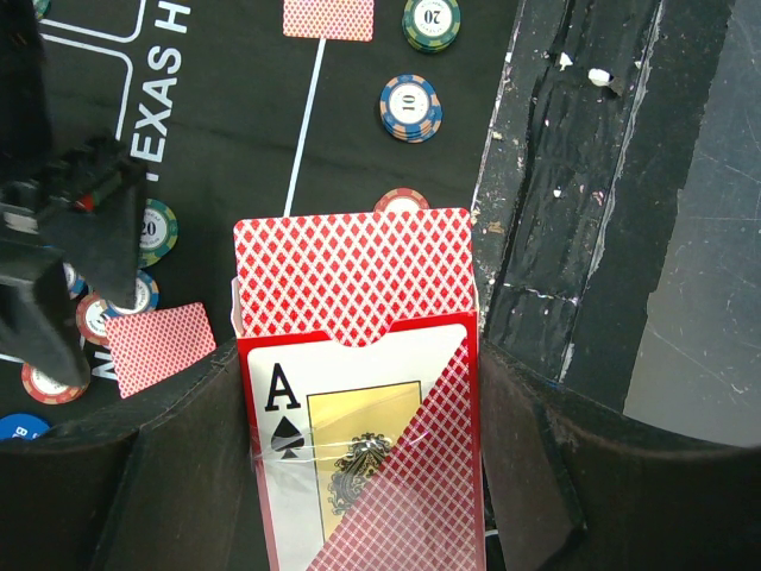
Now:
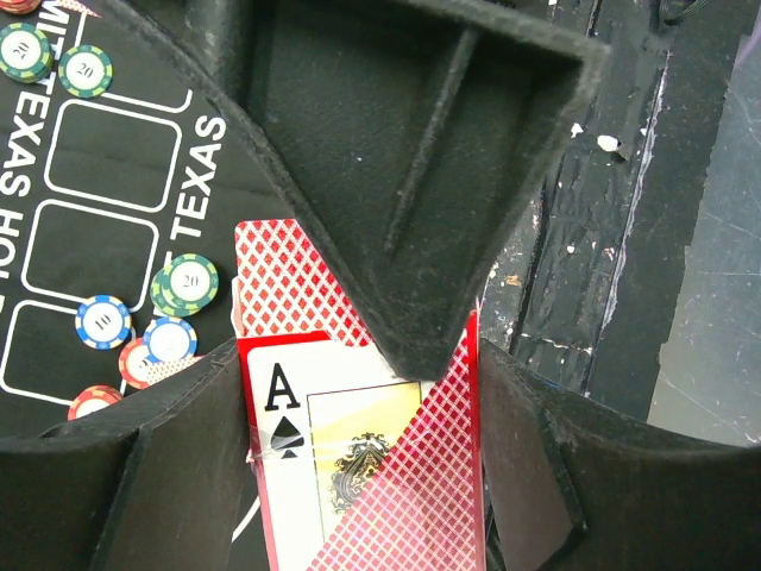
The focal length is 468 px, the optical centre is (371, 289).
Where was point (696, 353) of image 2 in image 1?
[685, 303]
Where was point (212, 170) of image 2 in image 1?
[168, 108]
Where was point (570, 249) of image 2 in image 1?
[556, 193]
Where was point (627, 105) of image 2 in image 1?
[621, 34]
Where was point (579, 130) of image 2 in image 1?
[568, 62]
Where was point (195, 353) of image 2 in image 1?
[157, 307]
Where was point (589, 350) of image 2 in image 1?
[574, 300]
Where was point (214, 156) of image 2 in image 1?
[170, 92]
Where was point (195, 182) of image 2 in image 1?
[150, 121]
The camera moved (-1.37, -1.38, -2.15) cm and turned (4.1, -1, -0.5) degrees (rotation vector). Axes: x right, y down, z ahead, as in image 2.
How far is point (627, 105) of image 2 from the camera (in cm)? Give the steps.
Match in image 1: (621, 34)
Lens distortion: small
Corrected for the turn = (621, 34) rotated by (-4.1, 1, 0.5) degrees = (625, 76)
Shift in y = 76 - 105 = -29 px
Pixels from centre = 76 - 289 = -213 px
Depth = (focal length * move down - pixels from centre * move ahead) / shift = (468 * (-1.38) - (-213) * (-2.15)) / (-29) = (-645.84 - 457.95) / (-29) = -1103.79 / (-29) = 38.1 cm
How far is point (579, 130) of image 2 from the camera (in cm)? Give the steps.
Match in image 1: (568, 62)
Lens distortion: small
Corrected for the turn = (568, 62) rotated by (-4.1, 1, 0.5) degrees = (573, 102)
Shift in y = 102 - 130 = -28 px
Pixels from centre = 102 - 289 = -187 px
Depth = (focal length * move down - pixels from centre * move ahead) / shift = (468 * (-1.38) - (-187) * (-2.15)) / (-28) = (-645.84 - 402.05) / (-28) = -1047.89 / (-28) = 37.4 cm
